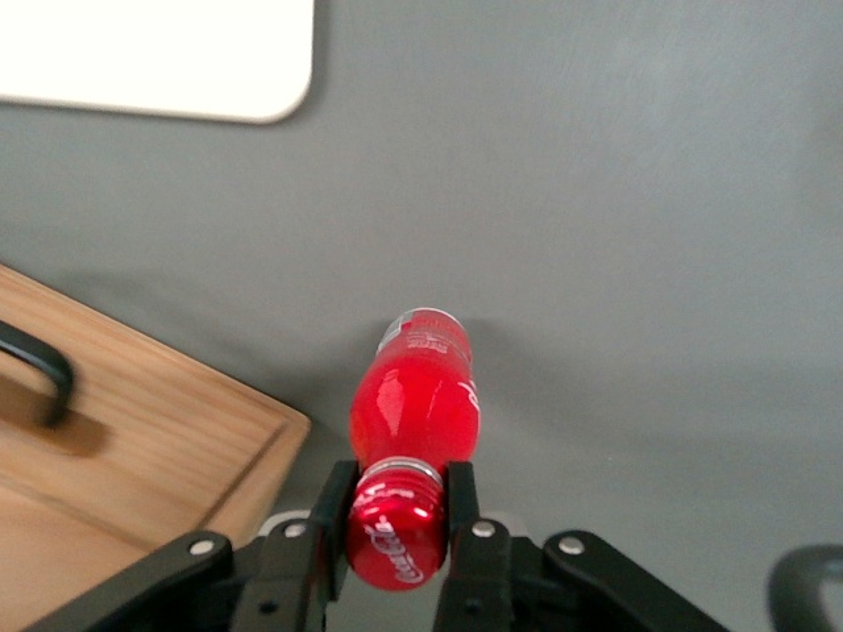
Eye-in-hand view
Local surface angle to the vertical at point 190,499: 1 degree
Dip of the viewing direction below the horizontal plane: 78 degrees
